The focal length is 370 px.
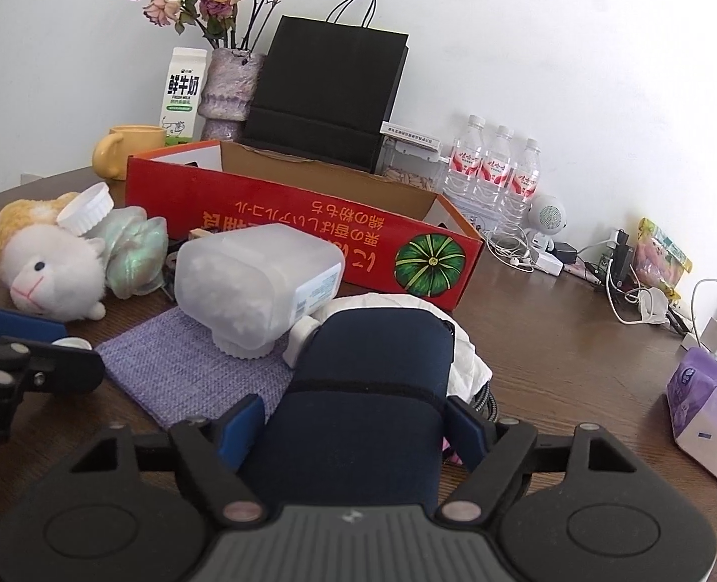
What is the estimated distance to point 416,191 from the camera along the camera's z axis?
0.50m

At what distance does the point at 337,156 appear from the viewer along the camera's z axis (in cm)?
63.6

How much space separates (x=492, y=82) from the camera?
0.63 m

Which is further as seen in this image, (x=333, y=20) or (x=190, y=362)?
(x=333, y=20)

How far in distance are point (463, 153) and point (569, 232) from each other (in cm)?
30.0

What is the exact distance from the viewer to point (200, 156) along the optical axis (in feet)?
1.37

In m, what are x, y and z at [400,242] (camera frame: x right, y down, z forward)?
(0.034, -0.039, 0.300)

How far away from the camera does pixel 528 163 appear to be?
656 millimetres

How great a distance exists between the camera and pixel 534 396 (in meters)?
0.24

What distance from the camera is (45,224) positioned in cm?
16.9

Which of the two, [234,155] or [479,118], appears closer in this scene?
[234,155]

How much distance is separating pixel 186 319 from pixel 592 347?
400mm

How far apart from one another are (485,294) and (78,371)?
15.13 inches

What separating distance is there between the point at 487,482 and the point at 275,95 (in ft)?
2.31

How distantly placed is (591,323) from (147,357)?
1.650 ft

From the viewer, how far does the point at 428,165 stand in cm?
61.4

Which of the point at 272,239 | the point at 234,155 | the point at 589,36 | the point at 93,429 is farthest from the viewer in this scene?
the point at 589,36

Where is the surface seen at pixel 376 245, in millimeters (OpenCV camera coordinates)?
(15, -37, 302)

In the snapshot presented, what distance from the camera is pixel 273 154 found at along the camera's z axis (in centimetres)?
48.2

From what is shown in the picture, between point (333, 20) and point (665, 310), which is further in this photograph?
point (333, 20)

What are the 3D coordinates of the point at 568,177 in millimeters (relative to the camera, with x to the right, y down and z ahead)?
(445, -248, 677)

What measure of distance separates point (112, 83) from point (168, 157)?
2.421 ft

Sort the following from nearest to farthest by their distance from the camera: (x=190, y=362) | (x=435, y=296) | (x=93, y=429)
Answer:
(x=93, y=429) < (x=190, y=362) < (x=435, y=296)
